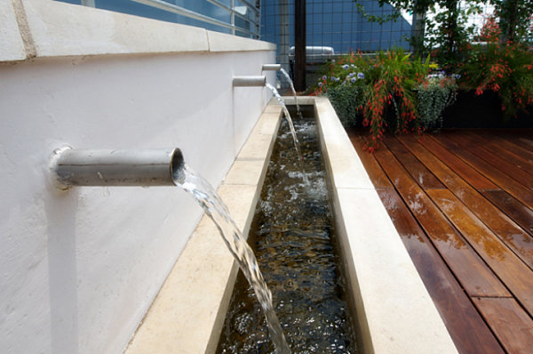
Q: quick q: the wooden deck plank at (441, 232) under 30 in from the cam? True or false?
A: false
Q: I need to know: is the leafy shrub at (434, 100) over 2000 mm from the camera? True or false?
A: true
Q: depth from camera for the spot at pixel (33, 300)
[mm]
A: about 1093 mm
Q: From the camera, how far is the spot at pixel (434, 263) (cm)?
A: about 179.9 cm
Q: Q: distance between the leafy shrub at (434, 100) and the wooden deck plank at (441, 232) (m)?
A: about 1.962 m
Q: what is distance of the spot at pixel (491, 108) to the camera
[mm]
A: about 3796 mm
